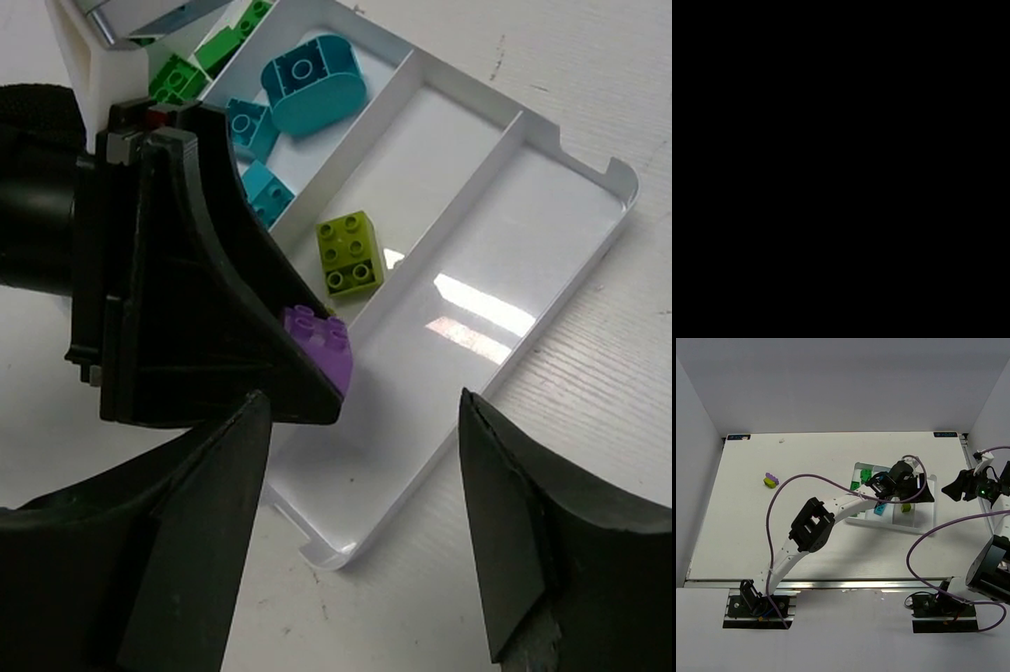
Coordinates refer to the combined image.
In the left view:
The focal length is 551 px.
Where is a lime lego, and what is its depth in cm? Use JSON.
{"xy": [348, 252], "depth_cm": 32.5}
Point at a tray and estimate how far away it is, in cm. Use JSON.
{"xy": [597, 238], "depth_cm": 30.7}
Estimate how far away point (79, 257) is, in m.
0.18
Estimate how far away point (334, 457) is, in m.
0.32
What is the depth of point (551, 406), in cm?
29.8
